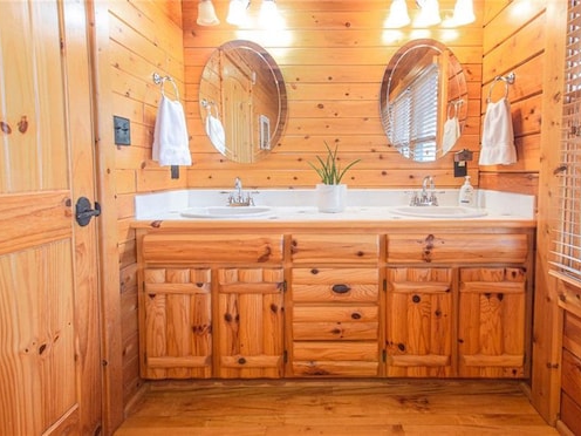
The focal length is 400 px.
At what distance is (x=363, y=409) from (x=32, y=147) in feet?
5.17

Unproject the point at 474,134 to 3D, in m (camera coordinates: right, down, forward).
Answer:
(1.09, -0.50, 2.27)

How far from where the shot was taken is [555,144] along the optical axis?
1490mm

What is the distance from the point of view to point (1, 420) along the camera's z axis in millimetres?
1160

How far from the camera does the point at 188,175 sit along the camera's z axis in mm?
2446

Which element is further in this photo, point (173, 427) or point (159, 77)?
point (159, 77)

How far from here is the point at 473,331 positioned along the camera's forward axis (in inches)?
68.5

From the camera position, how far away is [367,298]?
1769 mm

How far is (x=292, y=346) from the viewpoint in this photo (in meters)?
1.82

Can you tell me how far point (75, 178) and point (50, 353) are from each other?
572mm

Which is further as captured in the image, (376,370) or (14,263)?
(376,370)

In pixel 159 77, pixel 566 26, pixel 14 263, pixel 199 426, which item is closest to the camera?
pixel 14 263

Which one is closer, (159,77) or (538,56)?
(538,56)

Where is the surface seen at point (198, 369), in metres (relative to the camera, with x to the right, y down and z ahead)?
(-0.41, 0.69, 1.85)

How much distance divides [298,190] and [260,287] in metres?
0.77

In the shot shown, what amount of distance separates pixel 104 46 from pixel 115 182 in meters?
0.52

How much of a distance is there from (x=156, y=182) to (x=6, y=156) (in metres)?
0.94

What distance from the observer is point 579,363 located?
4.61 ft

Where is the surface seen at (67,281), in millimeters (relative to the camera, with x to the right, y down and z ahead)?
(-741, 214, 1402)

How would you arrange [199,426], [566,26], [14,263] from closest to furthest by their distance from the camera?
[14,263] → [566,26] → [199,426]

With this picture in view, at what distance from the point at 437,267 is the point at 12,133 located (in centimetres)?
160

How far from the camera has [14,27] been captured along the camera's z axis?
117 cm

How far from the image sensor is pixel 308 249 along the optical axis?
1779 millimetres
